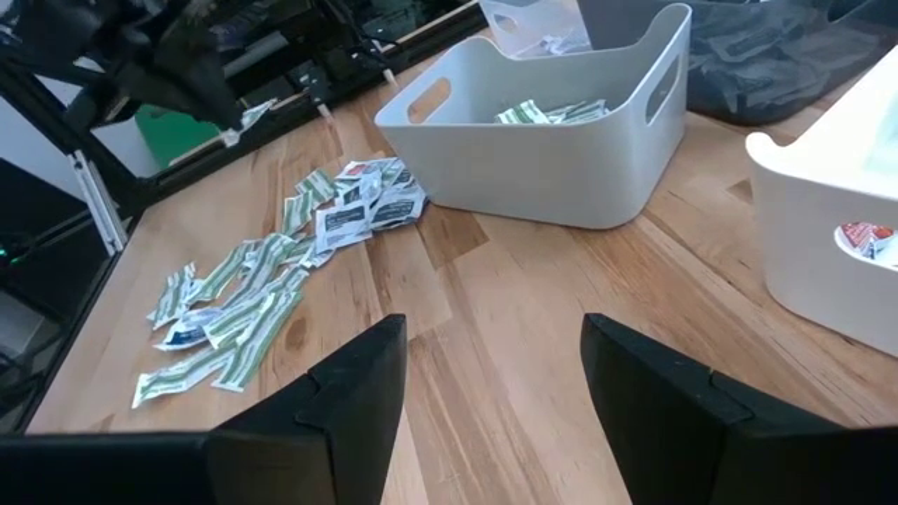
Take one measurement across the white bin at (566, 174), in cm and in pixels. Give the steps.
True size ≈ 19.4 cm
Edge pixels: (401, 156), (683, 109)
Size in the image = sqrt((683 - 401)^2 + (156 - 109)^2) = 286 px
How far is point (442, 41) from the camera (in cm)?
68.9
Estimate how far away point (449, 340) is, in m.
0.268
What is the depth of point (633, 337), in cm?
8.8
